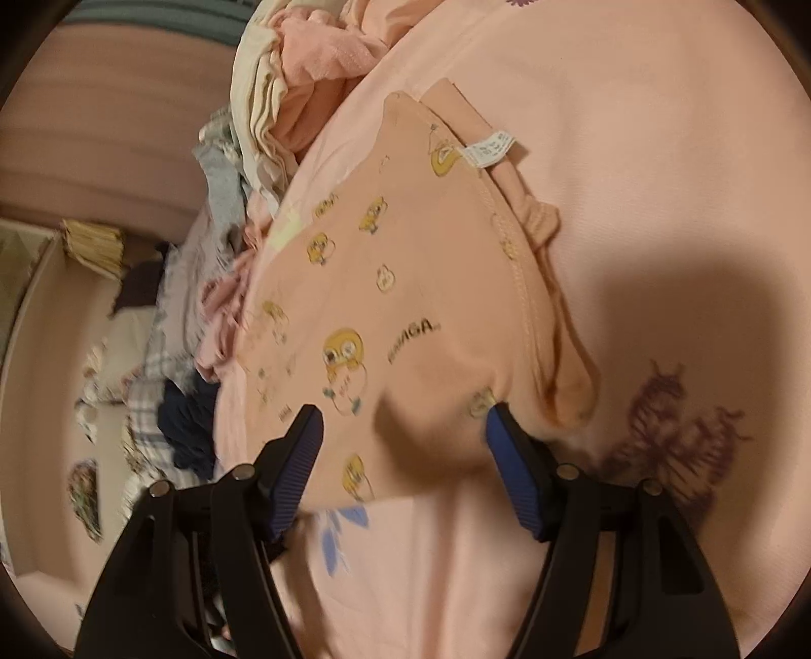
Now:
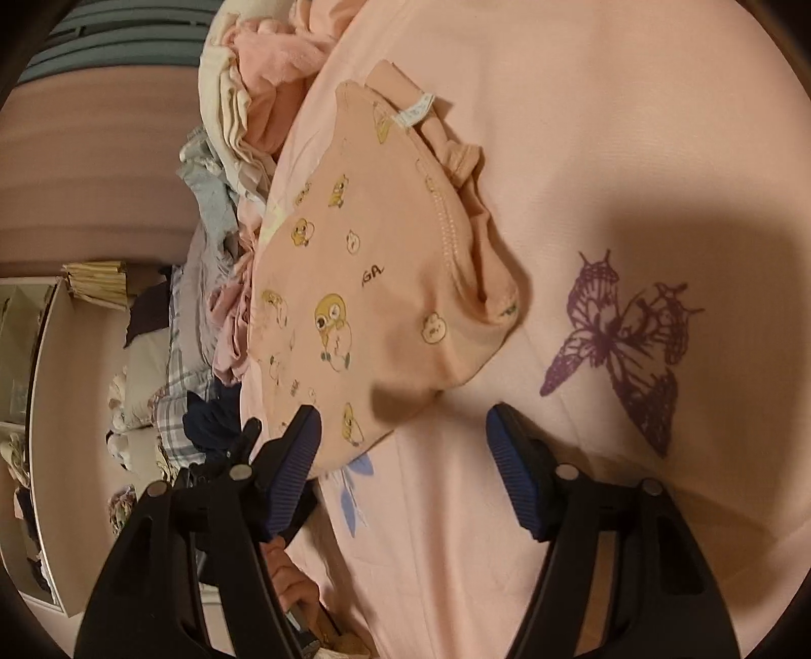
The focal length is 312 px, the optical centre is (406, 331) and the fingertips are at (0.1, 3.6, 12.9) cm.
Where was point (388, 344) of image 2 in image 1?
[412, 403]
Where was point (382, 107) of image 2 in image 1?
[443, 133]
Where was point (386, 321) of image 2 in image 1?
[415, 378]
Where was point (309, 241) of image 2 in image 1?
[327, 261]
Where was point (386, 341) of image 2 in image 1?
[411, 399]
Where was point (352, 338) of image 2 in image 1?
[367, 383]
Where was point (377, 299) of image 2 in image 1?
[408, 351]
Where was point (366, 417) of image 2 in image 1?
[375, 474]
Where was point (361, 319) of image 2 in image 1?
[381, 366]
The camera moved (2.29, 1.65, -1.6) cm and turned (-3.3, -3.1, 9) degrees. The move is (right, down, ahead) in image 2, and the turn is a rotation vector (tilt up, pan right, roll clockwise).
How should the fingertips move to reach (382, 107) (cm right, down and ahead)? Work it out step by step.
In image 1: (443, 133)
Lens distortion: too large to triangulate
Depth ≈ 14.9 cm
Right of the camera ≈ -1.4 cm
Down from the camera ≈ -13.2 cm
Offset = (right, down, depth) − fingertips = (-1.4, -13.2, 14.9) − (0.1, 3.6, 12.9) = (-1.5, -16.8, 2.0) cm
Would the fingertips close on that exact spot? no
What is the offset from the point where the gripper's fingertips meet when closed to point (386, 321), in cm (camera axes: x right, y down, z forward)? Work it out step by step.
In image 1: (415, 378)
Lens distortion: small
With the camera's turn undone = (415, 378) rotated by (3.3, 3.1, -9) degrees = (438, 357)
Disparity in x = 438 − 386 = 52 px
Pixels from centre = 438 − 406 = 32 px
Depth = (focal length × move right − pixels from centre × move ahead) / disparity = (312 × 2.29 − 32 × (-1.6)) / 52 = (714.48 − (-51.2)) / 52 = 765.68 / 52 = 14.7 cm
Right of the camera = (x − centre x) × depth / focal length = (386 − 406) × 14.7 / 312 = -0.9 cm
Down from the camera = (y − centre y) × depth / focal length = (321 − 331) × 14.7 / 312 = -0.5 cm
Offset = (right, down, depth) − fingertips = (-0.9, -0.5, 14.7) − (0.1, 3.6, 12.9) = (-1.0, -4.1, 1.8) cm
Would the fingertips close on that exact spot? no
